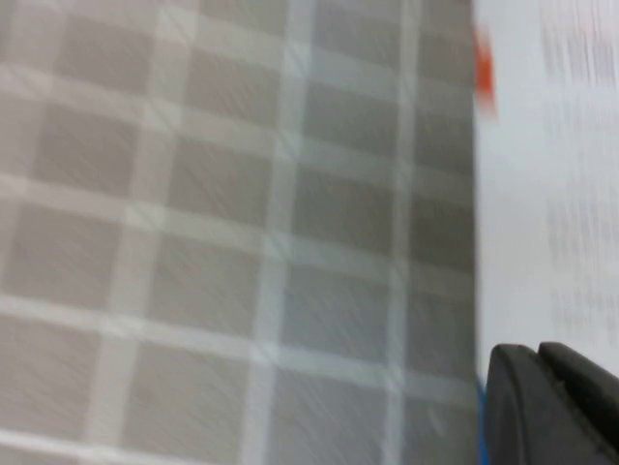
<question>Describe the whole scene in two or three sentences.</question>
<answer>A blurry close-up shows a grey surface crossed by a grid of pale lines. Along the right side is a flat white item with faint rows of grey marks, a small orange-red patch and a bit of blue at its edge. Dark gripper fingers show at the bottom right corner.</answer>
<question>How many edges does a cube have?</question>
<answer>A cube has twelve edges.</answer>
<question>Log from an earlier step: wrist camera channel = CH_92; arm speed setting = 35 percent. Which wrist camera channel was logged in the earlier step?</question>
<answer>The wrist camera channel was CH_92.</answer>
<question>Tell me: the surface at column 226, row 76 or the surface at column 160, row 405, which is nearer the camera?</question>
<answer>surface at column 160, row 405</answer>
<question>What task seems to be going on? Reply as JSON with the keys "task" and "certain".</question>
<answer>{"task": "moving the gripper near or handling a flat white item", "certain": false}</answer>
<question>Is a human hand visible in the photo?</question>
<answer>No, there isn't one.</answer>
